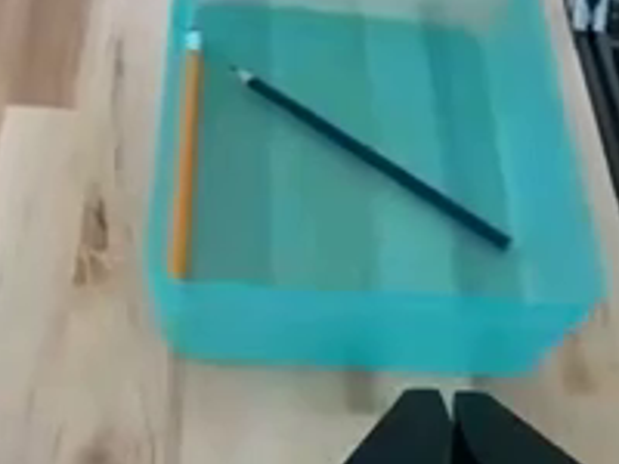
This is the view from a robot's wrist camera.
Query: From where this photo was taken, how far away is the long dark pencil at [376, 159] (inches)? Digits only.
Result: 20
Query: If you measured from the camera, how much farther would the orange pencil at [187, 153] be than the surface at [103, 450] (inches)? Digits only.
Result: 4
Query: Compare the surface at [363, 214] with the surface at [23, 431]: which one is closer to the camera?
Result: surface at [23, 431]
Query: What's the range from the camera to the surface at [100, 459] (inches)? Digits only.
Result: 16
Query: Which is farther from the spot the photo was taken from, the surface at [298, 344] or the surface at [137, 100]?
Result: surface at [137, 100]
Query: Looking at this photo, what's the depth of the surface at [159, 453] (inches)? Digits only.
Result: 16
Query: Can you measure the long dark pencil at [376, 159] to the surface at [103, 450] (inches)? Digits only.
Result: 8
